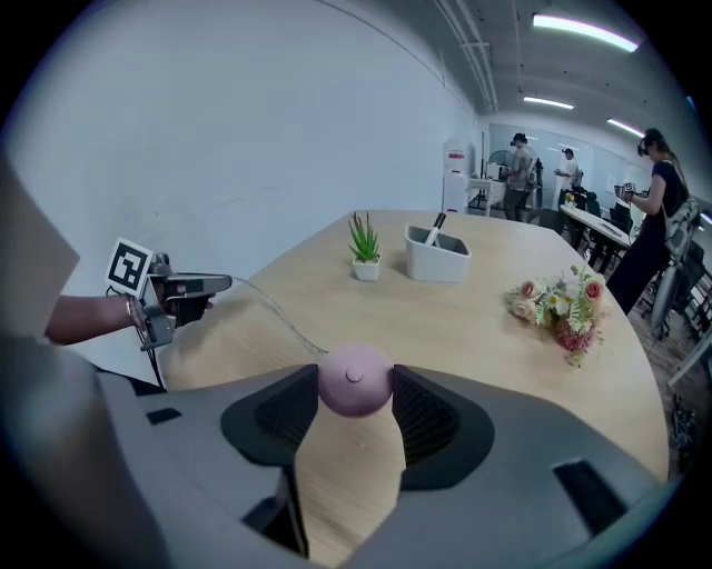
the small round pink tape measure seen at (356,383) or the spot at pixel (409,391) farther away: the small round pink tape measure seen at (356,383)
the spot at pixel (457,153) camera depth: 67 in
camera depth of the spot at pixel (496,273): 12 in
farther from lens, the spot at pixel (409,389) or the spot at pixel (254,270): the spot at pixel (254,270)
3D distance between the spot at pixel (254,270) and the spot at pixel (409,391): 29 in
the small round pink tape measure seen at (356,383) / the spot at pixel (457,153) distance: 109 in
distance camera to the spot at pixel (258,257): 25 in
